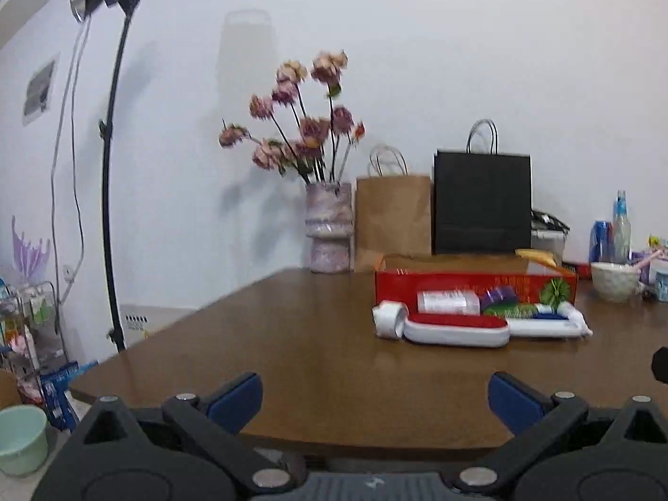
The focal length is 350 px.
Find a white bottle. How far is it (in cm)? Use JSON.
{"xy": [447, 302], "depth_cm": 46.7}
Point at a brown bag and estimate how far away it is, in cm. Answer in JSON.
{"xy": [393, 223], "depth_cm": 93.3}
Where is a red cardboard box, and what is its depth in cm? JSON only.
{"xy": [476, 284], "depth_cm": 51.9}
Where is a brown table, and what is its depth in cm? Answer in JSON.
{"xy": [307, 351], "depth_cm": 40.7}
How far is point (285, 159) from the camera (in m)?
0.849
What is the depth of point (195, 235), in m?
1.074
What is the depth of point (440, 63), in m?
0.883
